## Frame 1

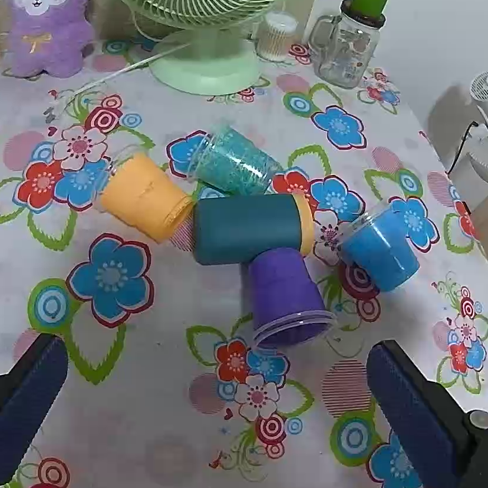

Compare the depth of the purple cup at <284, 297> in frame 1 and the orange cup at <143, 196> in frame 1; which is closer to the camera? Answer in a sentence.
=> The purple cup is closer to the camera.
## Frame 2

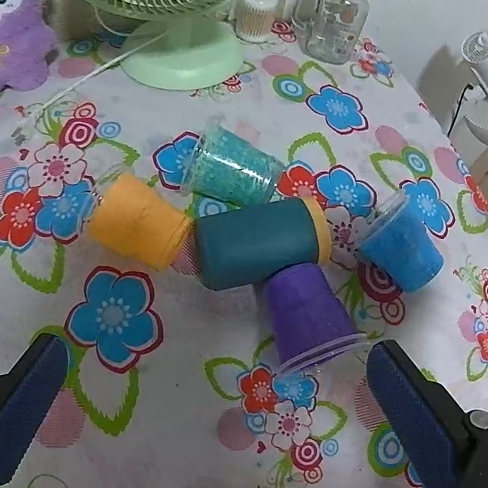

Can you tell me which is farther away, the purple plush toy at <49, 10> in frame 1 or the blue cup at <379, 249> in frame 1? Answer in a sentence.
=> I think the purple plush toy.
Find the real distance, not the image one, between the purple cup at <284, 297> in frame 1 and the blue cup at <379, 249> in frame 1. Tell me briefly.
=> Roughly 12.3 centimeters in a straight line.
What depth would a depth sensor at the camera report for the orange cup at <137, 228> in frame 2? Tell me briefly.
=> Somewhere near 28.4 centimeters.
